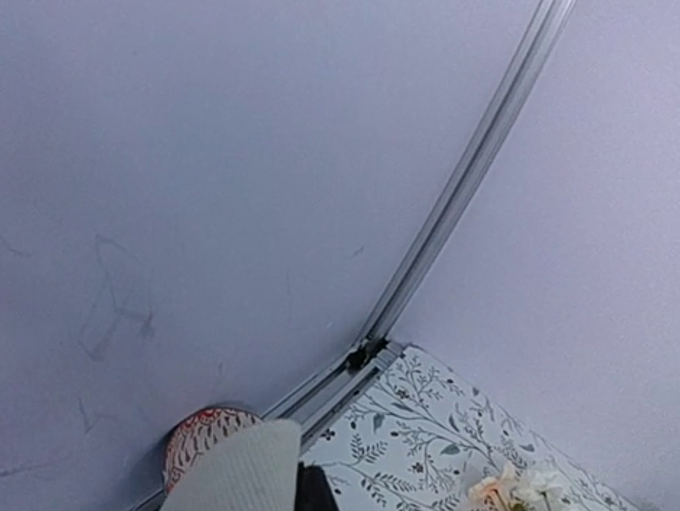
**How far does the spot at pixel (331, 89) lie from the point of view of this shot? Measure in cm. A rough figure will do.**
24 centimeters

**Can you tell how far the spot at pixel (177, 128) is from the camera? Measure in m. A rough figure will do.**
0.17 meters

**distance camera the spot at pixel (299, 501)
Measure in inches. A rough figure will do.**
3 inches

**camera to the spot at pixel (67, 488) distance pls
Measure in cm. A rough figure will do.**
26 centimeters

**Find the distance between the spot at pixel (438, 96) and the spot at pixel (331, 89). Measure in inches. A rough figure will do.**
7 inches

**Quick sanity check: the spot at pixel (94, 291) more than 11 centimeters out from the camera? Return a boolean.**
true

